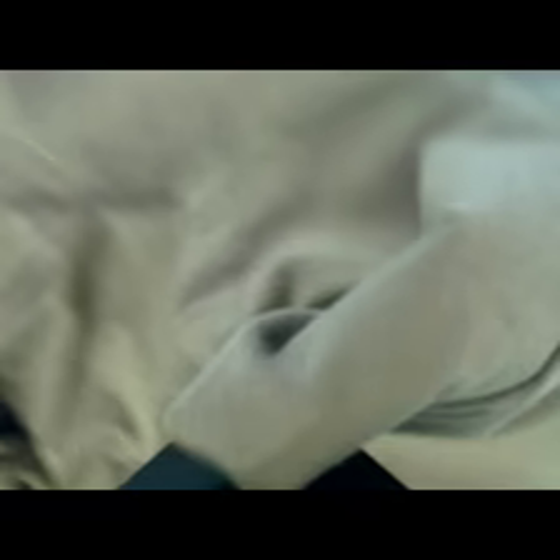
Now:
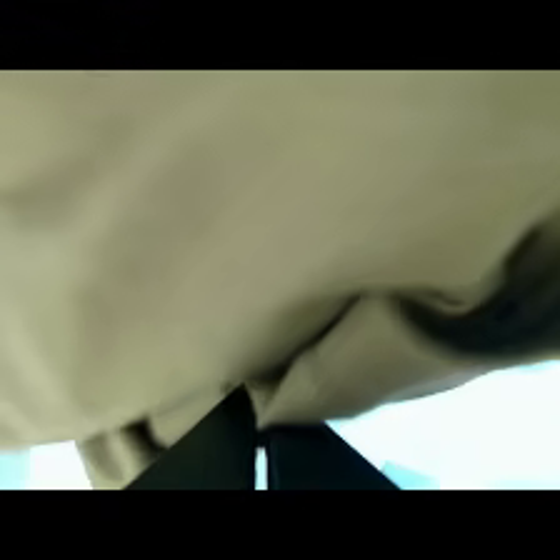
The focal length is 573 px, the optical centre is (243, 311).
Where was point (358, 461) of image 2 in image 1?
on the gripper
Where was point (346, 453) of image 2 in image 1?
on the gripper
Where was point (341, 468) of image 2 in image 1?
on the gripper
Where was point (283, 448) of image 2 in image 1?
on the gripper
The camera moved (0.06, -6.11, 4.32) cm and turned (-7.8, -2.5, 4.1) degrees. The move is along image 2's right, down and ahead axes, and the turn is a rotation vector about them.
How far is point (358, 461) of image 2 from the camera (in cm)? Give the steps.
Same point in image 1: it moves with the camera, so can't triangulate
Depth ≈ 13.2 cm
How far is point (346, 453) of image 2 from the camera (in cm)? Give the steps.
Same point in image 1: it moves with the camera, so can't triangulate
Depth ≈ 13.6 cm
